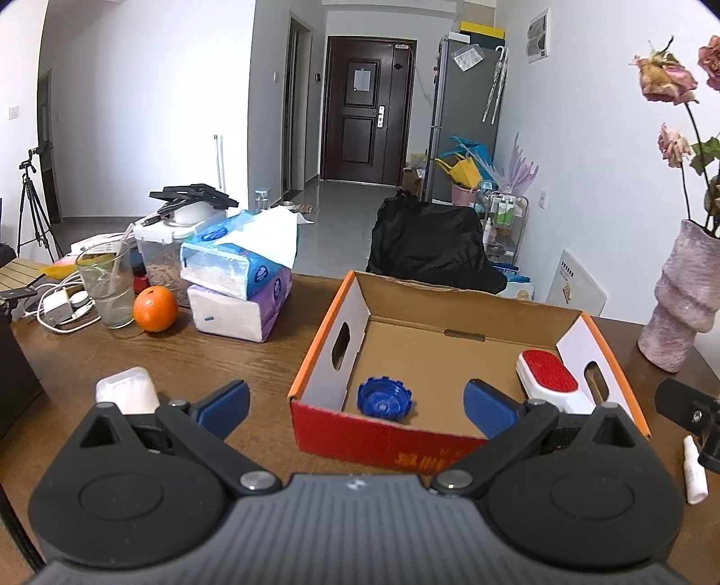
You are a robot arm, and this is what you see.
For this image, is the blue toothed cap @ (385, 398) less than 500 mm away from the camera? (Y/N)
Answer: Y.
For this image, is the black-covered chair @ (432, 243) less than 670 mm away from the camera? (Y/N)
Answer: N.
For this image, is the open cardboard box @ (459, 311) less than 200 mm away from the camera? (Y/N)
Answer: N.
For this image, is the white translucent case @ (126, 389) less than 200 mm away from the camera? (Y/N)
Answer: N.
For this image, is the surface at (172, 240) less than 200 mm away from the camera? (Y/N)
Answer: N.
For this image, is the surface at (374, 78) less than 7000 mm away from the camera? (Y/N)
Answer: Y.
